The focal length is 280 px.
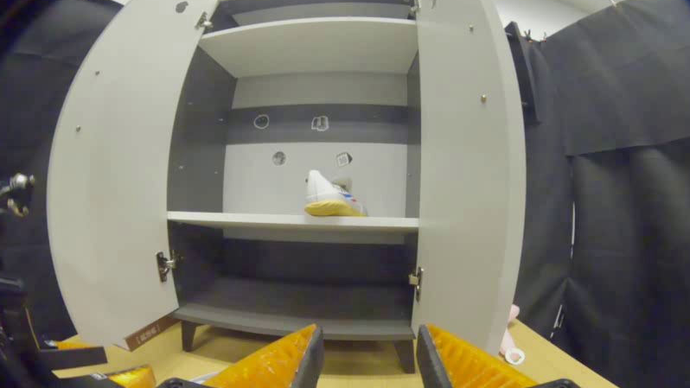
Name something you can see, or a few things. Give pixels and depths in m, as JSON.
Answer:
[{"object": "cabinet", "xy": [297, 224], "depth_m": 0.424}]

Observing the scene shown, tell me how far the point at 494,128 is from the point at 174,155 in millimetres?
546

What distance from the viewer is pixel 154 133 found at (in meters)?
0.404

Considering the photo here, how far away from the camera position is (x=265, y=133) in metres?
0.731

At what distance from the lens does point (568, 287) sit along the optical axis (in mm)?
818

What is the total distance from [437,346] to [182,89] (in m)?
0.637

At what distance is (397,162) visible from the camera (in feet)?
2.305

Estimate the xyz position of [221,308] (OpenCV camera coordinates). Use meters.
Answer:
(-0.225, 0.223, 0.417)

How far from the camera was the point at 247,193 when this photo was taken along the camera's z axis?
726 millimetres

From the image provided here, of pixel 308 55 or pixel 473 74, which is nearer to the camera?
pixel 473 74

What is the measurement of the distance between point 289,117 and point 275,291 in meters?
0.507

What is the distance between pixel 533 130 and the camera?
0.903 m

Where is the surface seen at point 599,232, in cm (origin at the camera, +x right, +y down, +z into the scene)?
(96.2, 13.0, 70.7)

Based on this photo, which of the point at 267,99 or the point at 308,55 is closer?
the point at 308,55

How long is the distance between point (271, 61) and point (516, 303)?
1.279 meters

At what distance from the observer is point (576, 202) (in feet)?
2.736

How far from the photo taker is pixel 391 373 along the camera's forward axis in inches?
15.02

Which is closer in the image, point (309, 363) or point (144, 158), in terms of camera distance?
point (309, 363)
